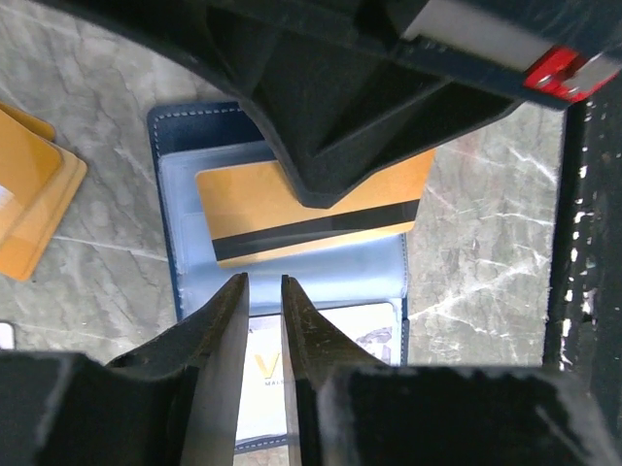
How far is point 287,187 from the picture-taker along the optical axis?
152 mm

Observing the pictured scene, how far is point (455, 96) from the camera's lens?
0.105m

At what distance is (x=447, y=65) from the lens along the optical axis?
68mm

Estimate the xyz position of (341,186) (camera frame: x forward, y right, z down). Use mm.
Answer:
(141, 10, -15)

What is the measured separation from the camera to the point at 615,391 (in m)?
0.251

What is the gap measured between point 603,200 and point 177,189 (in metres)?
0.202

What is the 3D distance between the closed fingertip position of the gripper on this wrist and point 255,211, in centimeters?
2.8

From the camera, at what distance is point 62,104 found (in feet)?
0.478

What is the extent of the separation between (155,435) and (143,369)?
0.052ft

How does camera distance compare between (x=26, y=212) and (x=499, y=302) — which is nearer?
(x=26, y=212)

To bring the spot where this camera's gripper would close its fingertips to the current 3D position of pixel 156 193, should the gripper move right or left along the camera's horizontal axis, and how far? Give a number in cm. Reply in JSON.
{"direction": "left", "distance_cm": 4.4}

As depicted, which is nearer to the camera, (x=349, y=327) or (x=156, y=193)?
(x=156, y=193)

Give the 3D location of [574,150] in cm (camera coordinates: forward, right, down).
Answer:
(20.5, 12.4, -3.9)

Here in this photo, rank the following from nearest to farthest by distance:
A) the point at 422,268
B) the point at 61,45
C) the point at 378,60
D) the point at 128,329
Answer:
the point at 378,60, the point at 61,45, the point at 128,329, the point at 422,268

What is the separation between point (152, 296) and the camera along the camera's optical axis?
17.1 centimetres

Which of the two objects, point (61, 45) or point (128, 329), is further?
point (128, 329)

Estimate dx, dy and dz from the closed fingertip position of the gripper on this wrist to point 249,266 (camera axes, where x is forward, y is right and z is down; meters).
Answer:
(0.025, -0.009, -0.004)

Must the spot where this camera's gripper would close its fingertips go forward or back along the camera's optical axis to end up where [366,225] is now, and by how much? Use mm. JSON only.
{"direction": "forward", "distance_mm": 27}

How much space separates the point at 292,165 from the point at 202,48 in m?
0.055

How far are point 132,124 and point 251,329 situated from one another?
0.309 ft

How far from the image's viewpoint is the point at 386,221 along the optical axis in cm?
17.5

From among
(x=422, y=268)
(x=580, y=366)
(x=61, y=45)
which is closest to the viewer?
(x=61, y=45)

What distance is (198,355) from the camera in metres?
0.077

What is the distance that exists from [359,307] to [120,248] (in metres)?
0.104

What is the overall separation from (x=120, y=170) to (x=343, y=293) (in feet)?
0.343

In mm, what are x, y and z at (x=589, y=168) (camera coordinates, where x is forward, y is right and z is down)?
(208, 132, -31)

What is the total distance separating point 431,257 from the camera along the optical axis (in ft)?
0.656
